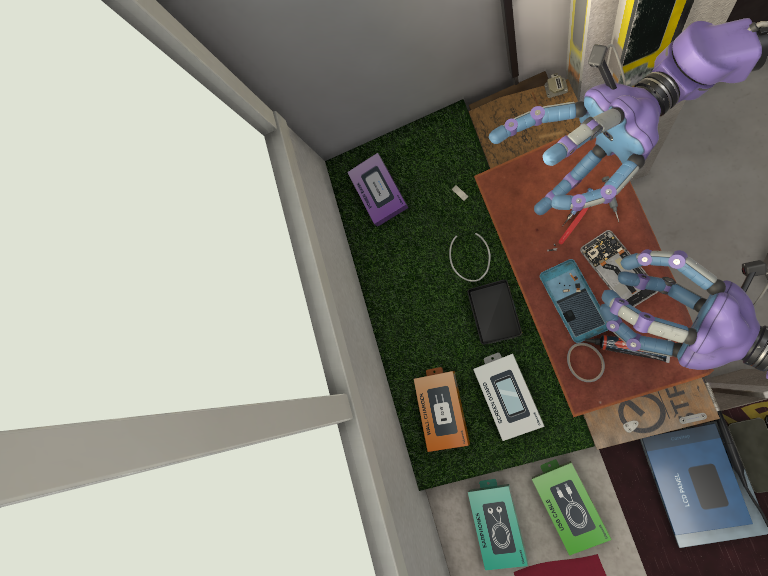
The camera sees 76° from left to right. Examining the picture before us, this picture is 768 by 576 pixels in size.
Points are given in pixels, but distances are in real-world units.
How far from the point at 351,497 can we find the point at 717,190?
1581 mm

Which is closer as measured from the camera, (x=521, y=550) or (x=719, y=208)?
(x=521, y=550)

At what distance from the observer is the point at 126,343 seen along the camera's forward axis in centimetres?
42.6

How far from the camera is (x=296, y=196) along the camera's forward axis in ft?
2.792

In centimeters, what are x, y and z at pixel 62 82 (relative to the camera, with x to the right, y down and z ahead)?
(-30.0, -19.2, 46.2)

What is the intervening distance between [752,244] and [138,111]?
1.762 metres

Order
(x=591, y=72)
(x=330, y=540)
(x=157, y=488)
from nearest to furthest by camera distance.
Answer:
(x=157, y=488)
(x=330, y=540)
(x=591, y=72)

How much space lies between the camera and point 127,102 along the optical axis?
54.6 centimetres

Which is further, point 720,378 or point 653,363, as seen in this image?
point 720,378

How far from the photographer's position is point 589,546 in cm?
94.3

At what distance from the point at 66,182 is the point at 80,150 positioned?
0.150 feet

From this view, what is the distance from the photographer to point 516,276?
1037 mm

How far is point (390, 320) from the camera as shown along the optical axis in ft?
3.651

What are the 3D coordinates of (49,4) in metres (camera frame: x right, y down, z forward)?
(-0.326, -0.276, 0.483)

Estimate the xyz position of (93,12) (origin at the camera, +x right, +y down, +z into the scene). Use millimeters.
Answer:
(-319, -303, 544)

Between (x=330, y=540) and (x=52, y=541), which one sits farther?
(x=330, y=540)

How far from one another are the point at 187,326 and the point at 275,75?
0.583 meters

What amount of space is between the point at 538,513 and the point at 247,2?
1.057m

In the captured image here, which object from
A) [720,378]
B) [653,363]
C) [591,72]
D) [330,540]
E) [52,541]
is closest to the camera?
[52,541]

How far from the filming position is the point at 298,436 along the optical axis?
64.2cm

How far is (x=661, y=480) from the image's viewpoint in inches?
36.48

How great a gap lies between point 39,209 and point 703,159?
1.872 metres

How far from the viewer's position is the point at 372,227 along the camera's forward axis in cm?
116.4
